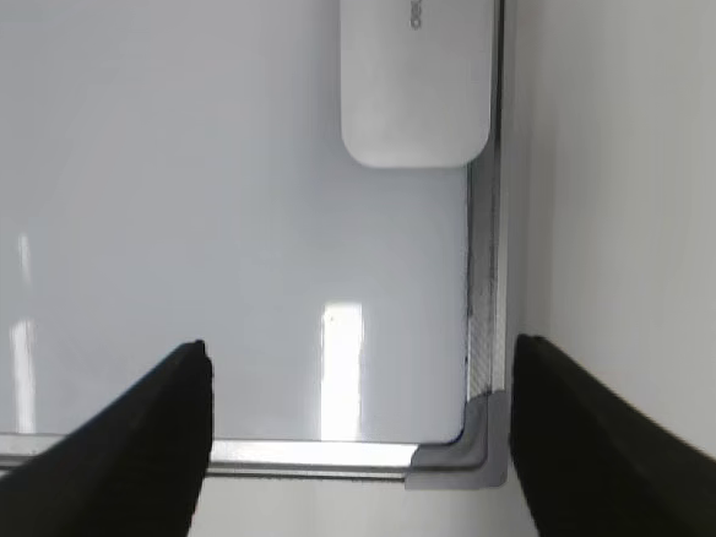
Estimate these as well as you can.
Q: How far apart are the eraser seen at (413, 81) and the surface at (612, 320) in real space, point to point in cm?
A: Around 14.4 centimeters.
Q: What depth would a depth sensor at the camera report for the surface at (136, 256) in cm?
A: The camera is 29.1 centimeters from the surface at (136, 256).
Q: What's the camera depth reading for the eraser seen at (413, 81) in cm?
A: Around 27.1 centimeters.
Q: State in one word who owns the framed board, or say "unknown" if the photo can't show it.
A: Unknown
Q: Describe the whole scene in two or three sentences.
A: A glossy, pale grey-white board with a silver metal frame and a grey corner piece fills most of the view, with a plain pale surface beyond its edges. A whitish object with rounded corners and a small dark marking is at the top, partly cut off by the photo's edge. Two dark gripper fingers show at the lower left and lower right.
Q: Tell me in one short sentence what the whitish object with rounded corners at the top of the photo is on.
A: It is on the glossy, metal-framed board.
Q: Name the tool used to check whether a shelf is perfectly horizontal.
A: A spirit level
